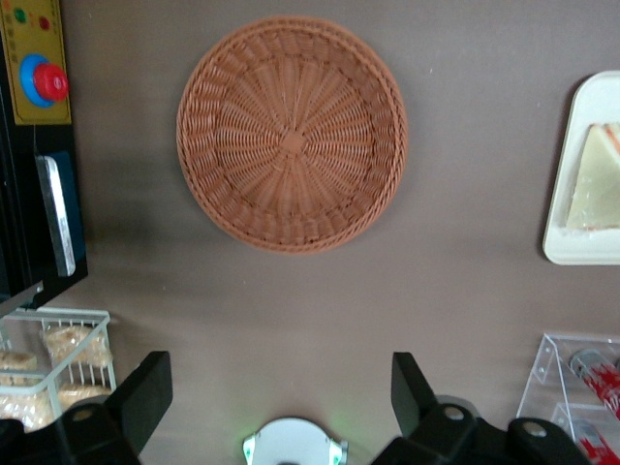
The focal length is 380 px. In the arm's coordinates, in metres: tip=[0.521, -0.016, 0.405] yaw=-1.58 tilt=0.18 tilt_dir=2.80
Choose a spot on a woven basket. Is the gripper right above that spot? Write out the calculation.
Woven basket: at (292, 120)
Spot straight below the gripper: (318, 184)
Offset right in the image ≈ -0.036 m
Offset up in the image ≈ 0.088 m
Image right, in the arm's axes = (cos(yaw), sin(yaw)) = (cos(-1.58), sin(-1.58)) = (-0.009, -1.000)
Image up, in the arm's axes = (-sin(yaw), cos(yaw)) = (1.000, -0.009)
Move = offset right · image right + offset up · image up = -0.036 · (-0.009, -1.000) + 0.088 · (1.000, -0.009) = (0.088, 0.035) m
New position = tip + move = (0.521, -0.016) + (0.088, 0.035) = (0.609, 0.019) m
Length of the move = √(0.088² + 0.035²) = 0.095 m
Lined up (within 0.02 m)? 0.095 ≥ 0.02, so no
